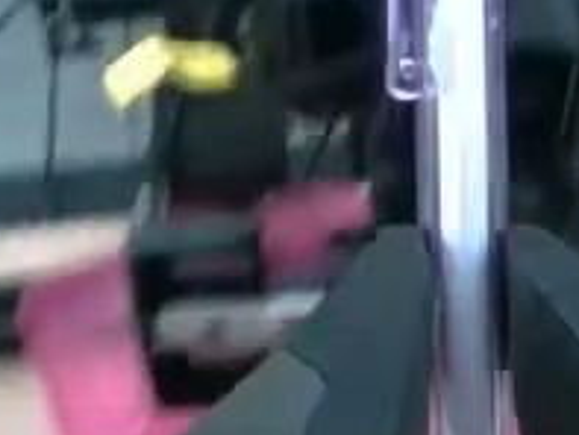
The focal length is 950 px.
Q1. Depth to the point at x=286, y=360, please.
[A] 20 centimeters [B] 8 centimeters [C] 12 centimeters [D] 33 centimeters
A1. B

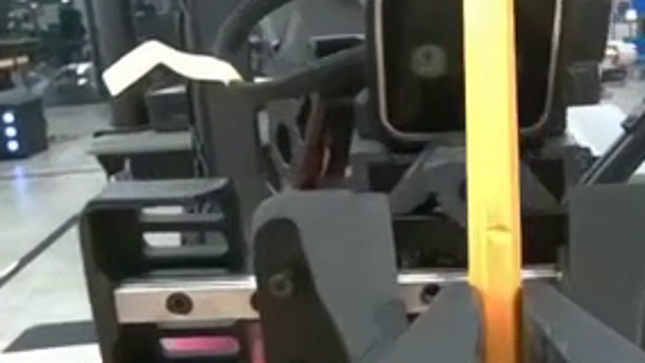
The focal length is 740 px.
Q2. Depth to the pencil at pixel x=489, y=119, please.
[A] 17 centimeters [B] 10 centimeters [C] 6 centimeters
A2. B

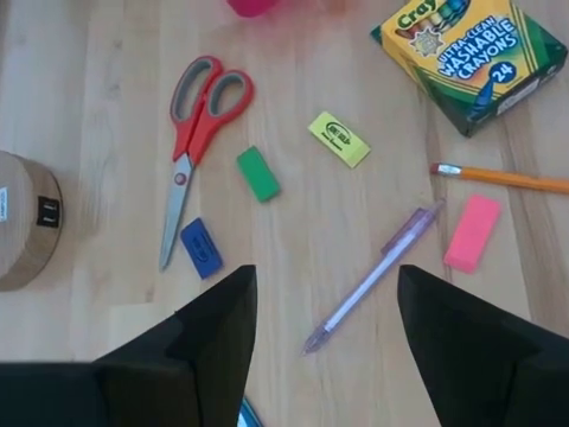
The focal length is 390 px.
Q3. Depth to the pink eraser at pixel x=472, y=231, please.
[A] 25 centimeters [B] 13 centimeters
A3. A

